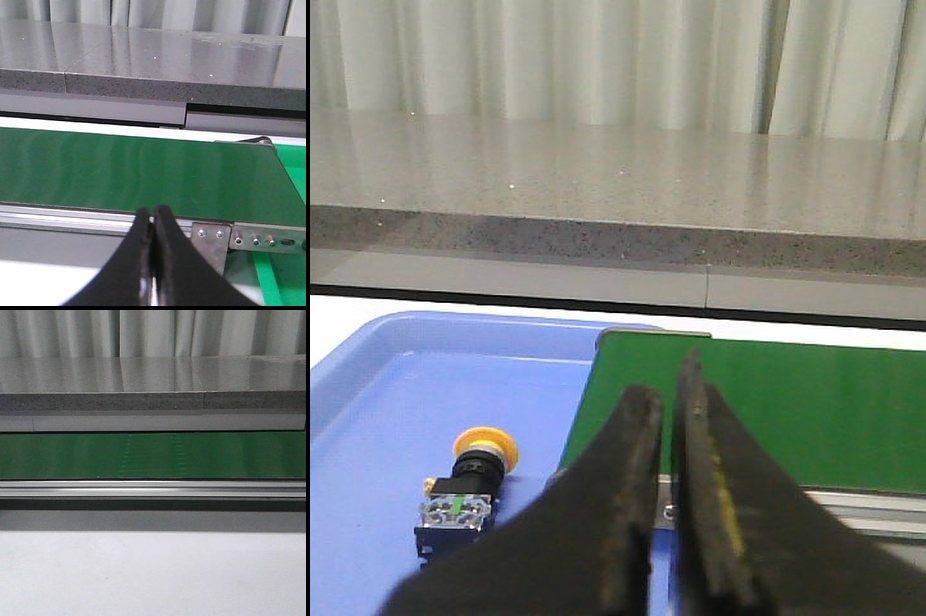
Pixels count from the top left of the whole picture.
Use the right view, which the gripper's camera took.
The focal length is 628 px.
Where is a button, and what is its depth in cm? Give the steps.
Position in the image: (468, 488)
Edge pixels: (424, 482), (497, 510)
Apparent span = √((497 − 424)² + (510 − 482)²) = 78 px
Physical span ≈ 4.3 cm
Depth = focal length × physical span ÷ apparent span = 628 × 4.3 ÷ 78 = 34.6 cm
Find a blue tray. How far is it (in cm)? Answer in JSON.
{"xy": [338, 425], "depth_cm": 43.3}
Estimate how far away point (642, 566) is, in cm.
7.6
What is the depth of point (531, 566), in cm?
6.1
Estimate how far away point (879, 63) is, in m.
1.113
